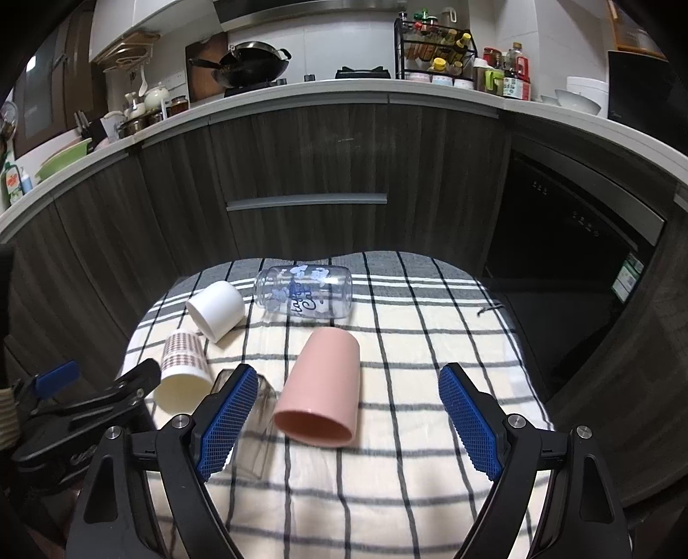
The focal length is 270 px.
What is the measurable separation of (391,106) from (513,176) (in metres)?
0.439

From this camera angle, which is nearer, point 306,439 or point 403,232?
point 306,439

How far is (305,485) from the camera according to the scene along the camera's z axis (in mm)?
199

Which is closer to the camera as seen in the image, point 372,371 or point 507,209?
point 372,371

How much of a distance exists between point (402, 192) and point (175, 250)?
101.6 cm

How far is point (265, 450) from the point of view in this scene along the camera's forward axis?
22.4 cm

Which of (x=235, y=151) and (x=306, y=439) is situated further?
(x=235, y=151)

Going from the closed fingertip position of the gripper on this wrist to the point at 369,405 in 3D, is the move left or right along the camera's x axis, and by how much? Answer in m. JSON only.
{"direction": "right", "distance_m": 0.022}

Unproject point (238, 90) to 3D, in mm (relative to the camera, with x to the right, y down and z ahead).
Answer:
(-445, -838, 766)

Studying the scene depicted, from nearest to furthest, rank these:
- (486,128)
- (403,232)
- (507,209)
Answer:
(486,128), (507,209), (403,232)

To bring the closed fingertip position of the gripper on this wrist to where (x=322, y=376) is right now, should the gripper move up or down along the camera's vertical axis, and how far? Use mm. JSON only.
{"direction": "down", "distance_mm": 32}

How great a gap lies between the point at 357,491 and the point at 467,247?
0.949 m

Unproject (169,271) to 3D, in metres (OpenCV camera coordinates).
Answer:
(-0.848, -0.118, 1.051)

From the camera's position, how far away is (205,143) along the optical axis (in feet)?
2.356

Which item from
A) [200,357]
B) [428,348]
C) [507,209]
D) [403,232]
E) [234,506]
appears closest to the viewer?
[234,506]

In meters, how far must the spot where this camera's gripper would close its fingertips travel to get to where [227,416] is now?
0.065

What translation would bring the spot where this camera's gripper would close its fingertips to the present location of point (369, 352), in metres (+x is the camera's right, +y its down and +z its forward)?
(0.026, 0.032, 0.189)

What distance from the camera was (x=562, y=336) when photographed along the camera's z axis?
479 mm

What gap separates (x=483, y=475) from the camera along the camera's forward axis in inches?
7.46

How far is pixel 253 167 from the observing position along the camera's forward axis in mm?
791

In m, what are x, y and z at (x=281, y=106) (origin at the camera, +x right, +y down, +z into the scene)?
(-0.205, -0.585, 0.646)

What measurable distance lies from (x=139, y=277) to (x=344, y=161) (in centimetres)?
92.7

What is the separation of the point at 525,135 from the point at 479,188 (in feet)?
0.897

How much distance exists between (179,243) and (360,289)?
1007 mm

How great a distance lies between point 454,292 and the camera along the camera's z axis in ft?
1.280

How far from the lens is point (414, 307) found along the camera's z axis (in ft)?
1.221

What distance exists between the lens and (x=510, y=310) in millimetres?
760
